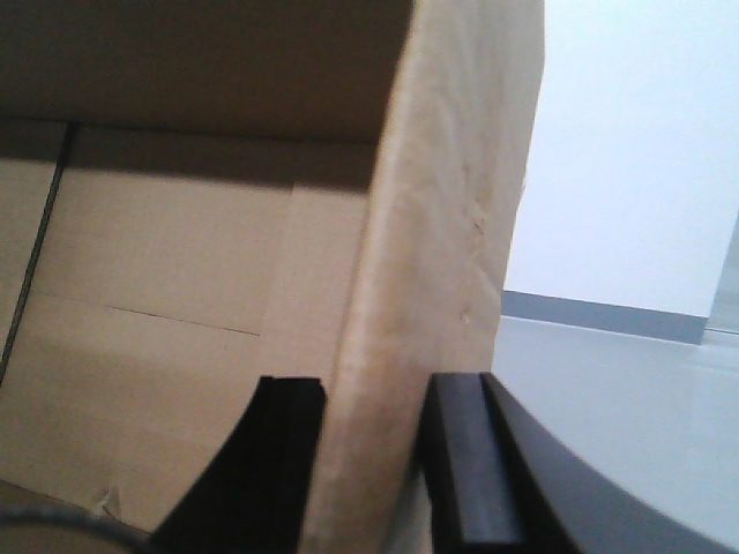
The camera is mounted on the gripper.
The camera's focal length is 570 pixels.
what's the real distance the point at <335, 496> to the point at <386, 278>
[A] 58 mm
[B] 32 mm
[C] 18 mm
[D] 10 mm
Answer: B
Along the viewing direction, how far away is the point at <329, 266>?
[A] 195 mm
[B] 349 mm
Answer: B
What's the depth of the point at <501, 85> in this frame?
[A] 237 mm
[B] 108 mm
[C] 73 mm
[D] 160 mm
Answer: D
